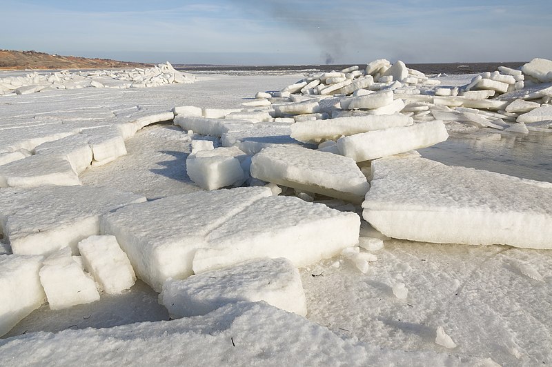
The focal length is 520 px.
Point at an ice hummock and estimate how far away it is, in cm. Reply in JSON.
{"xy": [237, 288], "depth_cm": 293.4}
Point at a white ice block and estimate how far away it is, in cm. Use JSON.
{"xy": [174, 230], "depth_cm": 345.0}
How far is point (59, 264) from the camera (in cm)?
319.0
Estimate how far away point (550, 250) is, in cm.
383.4
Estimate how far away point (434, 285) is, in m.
3.404
